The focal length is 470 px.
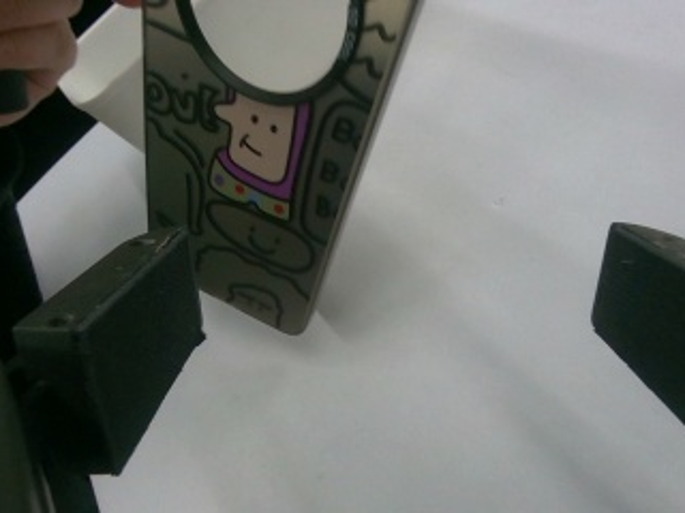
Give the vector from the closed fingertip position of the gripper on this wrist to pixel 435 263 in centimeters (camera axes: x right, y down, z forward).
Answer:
(3.0, -0.3, 10.4)

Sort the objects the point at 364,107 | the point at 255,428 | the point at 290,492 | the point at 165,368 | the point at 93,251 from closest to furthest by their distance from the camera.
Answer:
1. the point at 165,368
2. the point at 364,107
3. the point at 290,492
4. the point at 255,428
5. the point at 93,251

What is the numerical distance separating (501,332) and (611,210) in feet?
0.23

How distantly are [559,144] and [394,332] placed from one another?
0.12 m

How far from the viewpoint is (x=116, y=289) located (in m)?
0.07

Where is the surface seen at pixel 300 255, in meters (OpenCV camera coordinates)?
(-0.015, 0.000, 0.173)

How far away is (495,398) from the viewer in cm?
17.5

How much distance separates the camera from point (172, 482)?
227 mm

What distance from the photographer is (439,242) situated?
0.724ft

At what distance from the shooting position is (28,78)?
188 mm

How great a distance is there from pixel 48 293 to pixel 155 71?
10.98 inches

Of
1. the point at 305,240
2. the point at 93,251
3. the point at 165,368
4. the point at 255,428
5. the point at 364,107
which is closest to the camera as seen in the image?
the point at 165,368

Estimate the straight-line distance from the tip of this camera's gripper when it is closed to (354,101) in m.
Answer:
0.06

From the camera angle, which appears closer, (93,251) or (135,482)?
(135,482)

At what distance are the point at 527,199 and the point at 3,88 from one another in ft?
0.71

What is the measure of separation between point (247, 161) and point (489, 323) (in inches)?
4.53

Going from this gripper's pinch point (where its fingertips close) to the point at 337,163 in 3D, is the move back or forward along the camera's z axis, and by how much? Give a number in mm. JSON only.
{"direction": "forward", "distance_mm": 34}

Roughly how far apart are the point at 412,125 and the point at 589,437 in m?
0.18

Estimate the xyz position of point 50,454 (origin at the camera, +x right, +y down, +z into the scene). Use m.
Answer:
(-0.038, 0.026, 0.062)

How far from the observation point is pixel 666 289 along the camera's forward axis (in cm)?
7.8

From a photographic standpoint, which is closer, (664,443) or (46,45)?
(664,443)

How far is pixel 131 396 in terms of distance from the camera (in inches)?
2.91

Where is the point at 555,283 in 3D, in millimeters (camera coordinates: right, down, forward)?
(87, 11, 185)

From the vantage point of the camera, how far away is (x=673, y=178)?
0.18m

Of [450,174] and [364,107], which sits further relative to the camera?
[450,174]

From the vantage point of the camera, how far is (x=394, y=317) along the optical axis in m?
0.21

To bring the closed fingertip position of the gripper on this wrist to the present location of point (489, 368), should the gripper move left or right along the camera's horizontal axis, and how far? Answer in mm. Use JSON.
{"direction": "right", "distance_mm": 44}
